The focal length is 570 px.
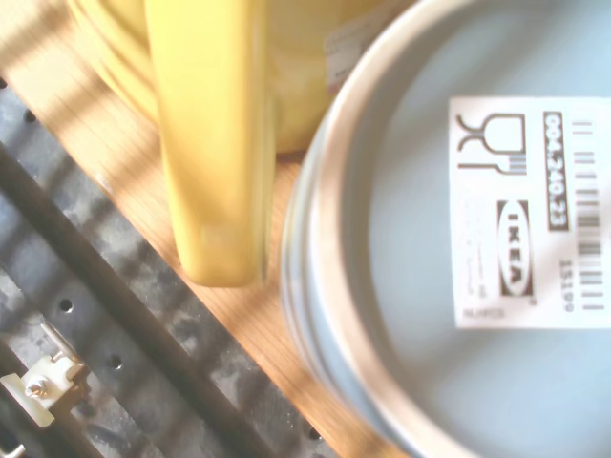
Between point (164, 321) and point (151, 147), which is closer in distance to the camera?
point (151, 147)

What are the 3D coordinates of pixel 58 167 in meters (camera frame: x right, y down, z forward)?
(-0.109, -0.028, 0.247)

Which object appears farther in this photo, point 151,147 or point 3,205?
point 3,205

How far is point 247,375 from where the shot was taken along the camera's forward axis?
9.43 inches

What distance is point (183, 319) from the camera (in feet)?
0.789

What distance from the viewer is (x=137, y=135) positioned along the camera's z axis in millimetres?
170

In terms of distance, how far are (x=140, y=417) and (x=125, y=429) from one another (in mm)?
14

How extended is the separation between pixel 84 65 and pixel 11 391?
0.145m

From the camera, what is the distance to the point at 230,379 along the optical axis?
0.239 metres

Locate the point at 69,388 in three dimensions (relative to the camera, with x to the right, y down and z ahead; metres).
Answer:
(-0.102, 0.065, 0.241)

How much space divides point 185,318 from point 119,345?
0.028 m

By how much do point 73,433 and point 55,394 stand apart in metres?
0.018

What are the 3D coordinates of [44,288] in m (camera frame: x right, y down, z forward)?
(-0.111, 0.023, 0.238)

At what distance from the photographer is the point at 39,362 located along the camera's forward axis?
0.242 meters

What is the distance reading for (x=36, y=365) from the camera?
0.241 meters

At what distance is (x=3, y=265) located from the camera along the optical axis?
0.238m

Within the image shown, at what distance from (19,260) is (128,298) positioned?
1.86 inches

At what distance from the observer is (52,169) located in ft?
0.809

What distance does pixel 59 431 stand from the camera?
0.790ft

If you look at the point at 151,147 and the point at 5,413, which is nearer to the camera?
the point at 151,147

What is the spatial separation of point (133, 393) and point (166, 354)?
0.065 feet
